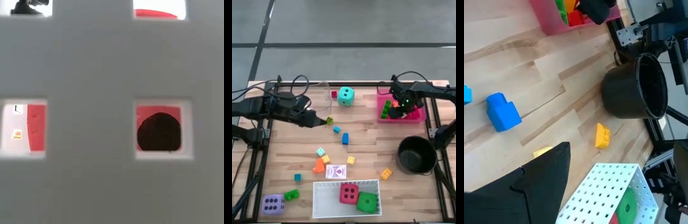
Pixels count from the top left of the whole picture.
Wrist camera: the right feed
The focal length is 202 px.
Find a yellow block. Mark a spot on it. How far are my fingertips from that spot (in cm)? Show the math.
Where the fingertips would meet: at (624, 149), depth ≈ 11.0 cm
Yellow block: at (601, 135), depth ≈ 51.7 cm
Forward = object depth − fingertip depth = 51.7 − 11.0 = 40.7 cm
Right of the fingertips ≈ -2.2 cm
Down from the fingertips ≈ 3.6 cm
Distance = √(forward² + right² + down²) = √(40.7² + (-2.2)² + 3.6²) = 40.9 cm
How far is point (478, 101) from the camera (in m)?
0.312
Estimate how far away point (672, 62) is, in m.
1.029
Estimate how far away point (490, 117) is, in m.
0.318
